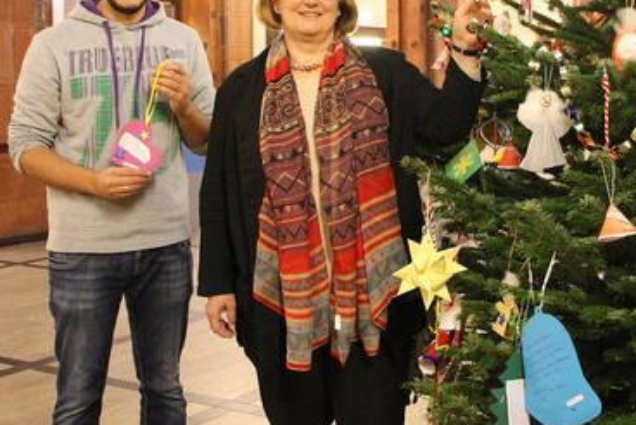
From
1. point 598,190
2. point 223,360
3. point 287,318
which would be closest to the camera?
point 598,190

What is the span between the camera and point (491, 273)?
2.08 m

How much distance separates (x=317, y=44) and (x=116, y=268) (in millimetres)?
731

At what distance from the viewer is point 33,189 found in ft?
26.1

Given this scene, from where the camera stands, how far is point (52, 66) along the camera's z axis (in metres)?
2.43

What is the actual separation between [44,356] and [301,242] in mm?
2922

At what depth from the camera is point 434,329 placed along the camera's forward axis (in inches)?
85.2

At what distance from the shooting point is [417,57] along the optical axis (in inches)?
497

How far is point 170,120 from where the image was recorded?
8.30 ft

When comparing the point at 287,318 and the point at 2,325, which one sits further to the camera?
the point at 2,325

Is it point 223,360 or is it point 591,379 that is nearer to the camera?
point 591,379

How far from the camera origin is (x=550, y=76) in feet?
6.24

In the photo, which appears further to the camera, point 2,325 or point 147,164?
point 2,325

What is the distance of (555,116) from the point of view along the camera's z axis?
181 cm

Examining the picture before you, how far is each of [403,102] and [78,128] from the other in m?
0.81

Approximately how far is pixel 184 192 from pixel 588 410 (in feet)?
3.99

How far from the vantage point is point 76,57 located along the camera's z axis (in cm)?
244

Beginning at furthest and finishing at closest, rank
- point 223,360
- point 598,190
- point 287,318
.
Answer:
point 223,360 > point 287,318 > point 598,190

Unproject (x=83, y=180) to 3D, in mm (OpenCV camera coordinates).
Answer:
(-527, -75, 2384)

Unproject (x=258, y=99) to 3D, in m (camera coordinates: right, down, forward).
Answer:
(-0.13, -0.24, 2.21)

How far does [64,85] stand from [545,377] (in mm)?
1345

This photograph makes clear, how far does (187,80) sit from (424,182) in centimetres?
71

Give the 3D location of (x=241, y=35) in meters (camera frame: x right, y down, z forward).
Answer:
(-1.12, -2.61, 15.07)
